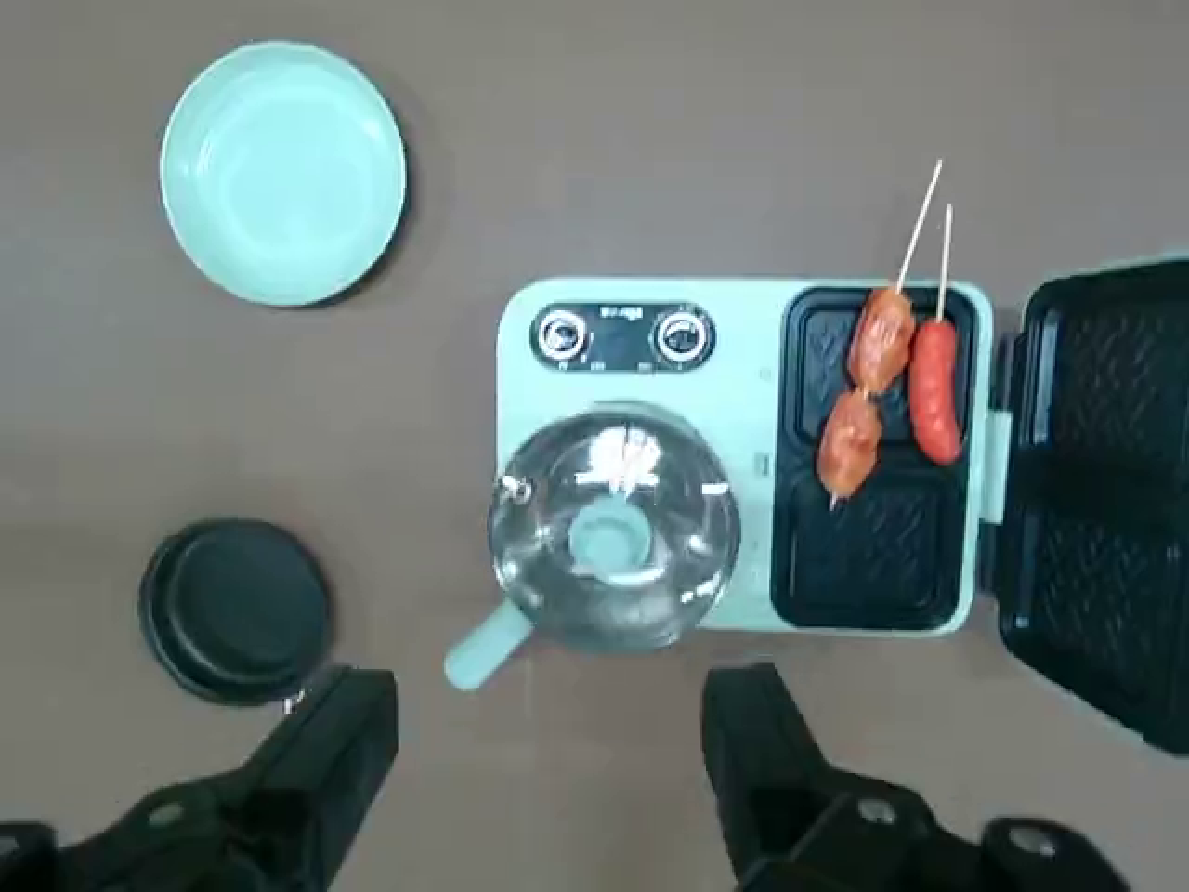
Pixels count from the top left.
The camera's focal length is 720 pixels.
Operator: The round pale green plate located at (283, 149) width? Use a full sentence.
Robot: The width across the round pale green plate located at (283, 149) works out to 19.6 cm.
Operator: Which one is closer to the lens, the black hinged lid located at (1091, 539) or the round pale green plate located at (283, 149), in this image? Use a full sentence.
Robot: Comparing how far the black hinged lid located at (1091, 539) and the round pale green plate located at (283, 149) are from the camera, the nearer is the black hinged lid.
